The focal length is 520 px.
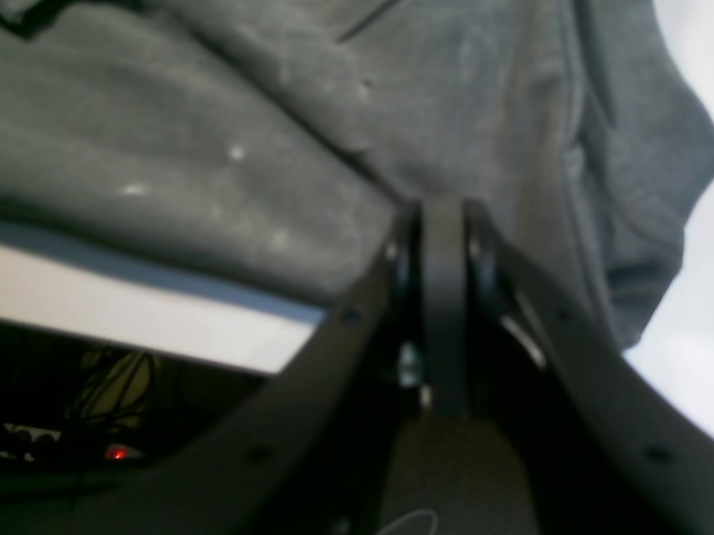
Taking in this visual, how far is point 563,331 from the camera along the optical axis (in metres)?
0.075

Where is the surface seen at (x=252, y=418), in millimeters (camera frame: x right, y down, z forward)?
(-12, 18, 66)

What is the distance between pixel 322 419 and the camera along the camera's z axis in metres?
0.064

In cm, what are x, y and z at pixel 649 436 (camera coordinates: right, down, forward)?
(3.4, 2.0, 5.5)

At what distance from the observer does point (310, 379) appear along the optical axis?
7.2 centimetres

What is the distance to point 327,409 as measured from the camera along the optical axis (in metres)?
0.066

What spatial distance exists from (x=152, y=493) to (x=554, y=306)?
0.197ft

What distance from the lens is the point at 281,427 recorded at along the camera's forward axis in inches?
2.52

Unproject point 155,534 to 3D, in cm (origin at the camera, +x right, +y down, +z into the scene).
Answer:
(-1.8, 2.4, 5.0)

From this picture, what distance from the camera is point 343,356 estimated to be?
76 millimetres

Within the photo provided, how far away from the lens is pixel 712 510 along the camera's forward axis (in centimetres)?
4.4

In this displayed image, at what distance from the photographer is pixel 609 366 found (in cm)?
6.7

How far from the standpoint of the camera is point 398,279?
94mm
